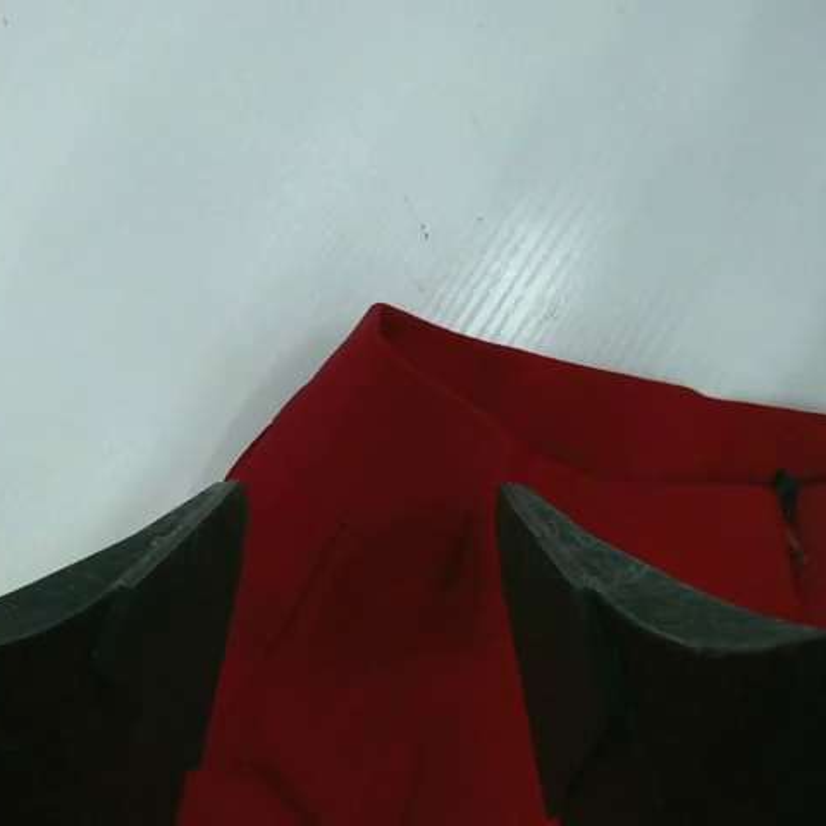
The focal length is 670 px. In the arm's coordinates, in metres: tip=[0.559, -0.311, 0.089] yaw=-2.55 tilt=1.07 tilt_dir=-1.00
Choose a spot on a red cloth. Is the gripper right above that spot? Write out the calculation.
Red cloth: pixel (369, 709)
Going straight down, the gripper lands at: (370, 494)
Error right in the image ≈ -0.001 m
Error up in the image ≈ -0.059 m
Image right, in the arm's axes = (cos(yaw), sin(yaw)) = (cos(-2.55), sin(-2.55)) = (-0.830, -0.558)
Image up, in the arm's axes = (-sin(yaw), cos(yaw)) = (0.558, -0.830)
Move = error right * image right + error up * image up = -0.001 * (-0.830, -0.558) + (-0.059) * (0.558, -0.830) = (-0.032, 0.050) m
New position = tip + move = (0.559, -0.311) + (-0.032, 0.050) = (0.527, -0.261) m
Distance to move = sqrt((-0.032)^2 + 0.050^2) = 0.059 m
Lined up (within 0.02 m)? 0.059 >= 0.02, so no
